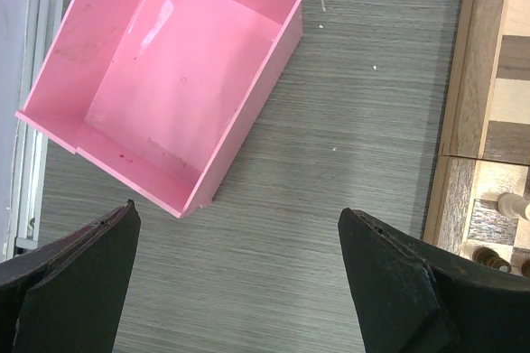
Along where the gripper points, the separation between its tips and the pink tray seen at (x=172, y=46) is 20 centimeters.
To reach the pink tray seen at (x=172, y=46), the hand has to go left.
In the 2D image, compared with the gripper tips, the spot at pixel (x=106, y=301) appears lower.
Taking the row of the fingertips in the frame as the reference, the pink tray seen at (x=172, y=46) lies above it.
